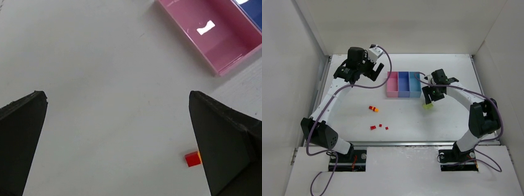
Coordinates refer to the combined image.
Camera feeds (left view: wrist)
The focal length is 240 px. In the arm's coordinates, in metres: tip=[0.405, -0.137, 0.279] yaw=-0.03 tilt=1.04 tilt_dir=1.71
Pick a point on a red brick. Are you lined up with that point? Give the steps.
Red brick: at (192, 159)
Going straight down, the gripper lands at: (166, 99)
Offset right in the picture ~ 0.039 m
Offset up in the picture ~ -0.091 m
Picture right, in the arm's axes = (cos(yaw), sin(yaw)) = (cos(-0.03), sin(-0.03)) = (1.000, -0.030)
Picture up, in the arm's axes = (-sin(yaw), cos(yaw)) = (0.030, 1.000)
Move = offset right * picture right + offset up * picture up = 0.039 * (1.000, -0.030) + (-0.091) * (0.030, 1.000) = (0.036, -0.092) m
Goal = tip + move = (0.405, -0.137) + (0.036, -0.092) = (0.441, -0.229) m
Distance to move = sqrt(0.036**2 + (-0.092)**2) = 0.099 m
Lined up (within 0.02 m)? 0.099 >= 0.02, so no
